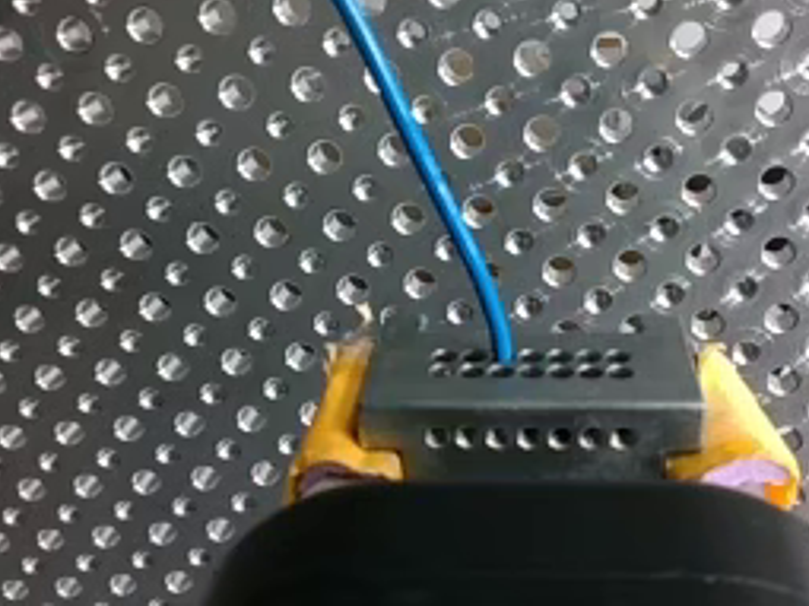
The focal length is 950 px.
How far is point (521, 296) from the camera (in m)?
0.272
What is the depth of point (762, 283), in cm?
26.5
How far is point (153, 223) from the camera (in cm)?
27.3
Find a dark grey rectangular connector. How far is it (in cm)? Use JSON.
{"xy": [578, 414], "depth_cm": 11.3}
